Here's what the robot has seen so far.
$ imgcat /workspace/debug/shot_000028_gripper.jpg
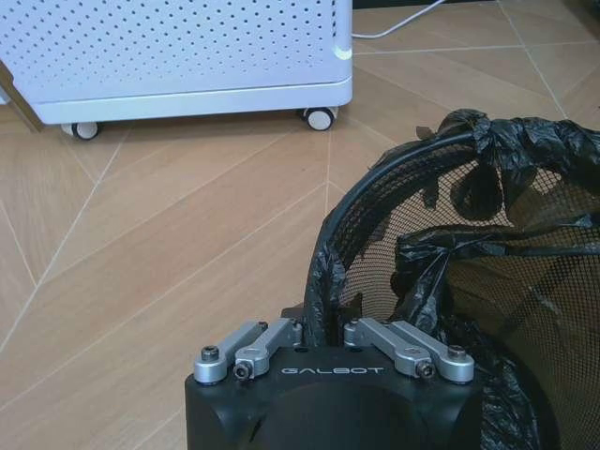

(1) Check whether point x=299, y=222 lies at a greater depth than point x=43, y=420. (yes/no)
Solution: Yes
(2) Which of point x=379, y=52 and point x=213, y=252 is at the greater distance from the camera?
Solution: Point x=379, y=52
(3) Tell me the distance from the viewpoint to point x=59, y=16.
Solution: 20.4 inches
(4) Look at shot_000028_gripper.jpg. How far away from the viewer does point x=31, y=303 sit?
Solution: 19.8 inches
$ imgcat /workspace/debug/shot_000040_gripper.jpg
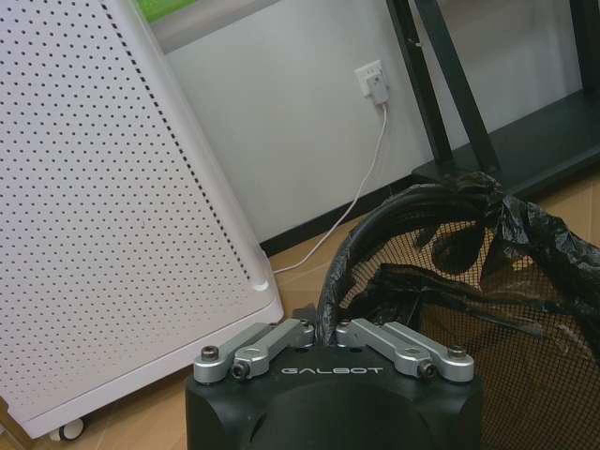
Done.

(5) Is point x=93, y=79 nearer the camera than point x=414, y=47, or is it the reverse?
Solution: Point x=93, y=79
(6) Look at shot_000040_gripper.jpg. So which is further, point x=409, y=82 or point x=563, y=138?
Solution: Point x=409, y=82
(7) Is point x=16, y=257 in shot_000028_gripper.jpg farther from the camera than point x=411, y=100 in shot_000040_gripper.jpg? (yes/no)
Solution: No
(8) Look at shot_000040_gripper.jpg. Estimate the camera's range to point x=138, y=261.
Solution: 26.5 inches
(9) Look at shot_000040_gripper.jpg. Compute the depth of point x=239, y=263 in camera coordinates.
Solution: 28.0 inches
